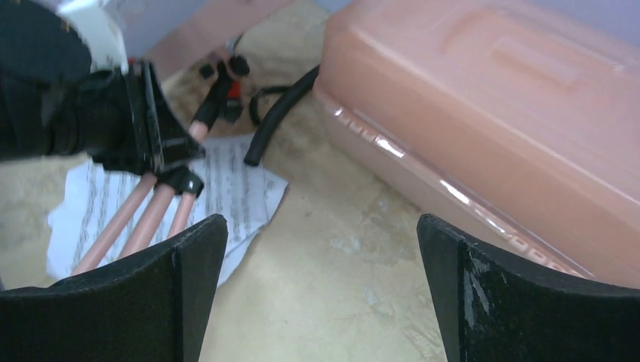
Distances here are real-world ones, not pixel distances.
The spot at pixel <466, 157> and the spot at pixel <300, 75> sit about 38 cm from each other.
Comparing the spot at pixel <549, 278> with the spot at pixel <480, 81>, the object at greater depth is the spot at pixel <480, 81>.
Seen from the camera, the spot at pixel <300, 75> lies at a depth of 61 cm.
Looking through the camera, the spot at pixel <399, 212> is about 47 cm away.
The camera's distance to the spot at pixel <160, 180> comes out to 33 cm.
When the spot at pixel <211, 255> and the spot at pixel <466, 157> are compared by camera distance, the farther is the spot at pixel <466, 157>.
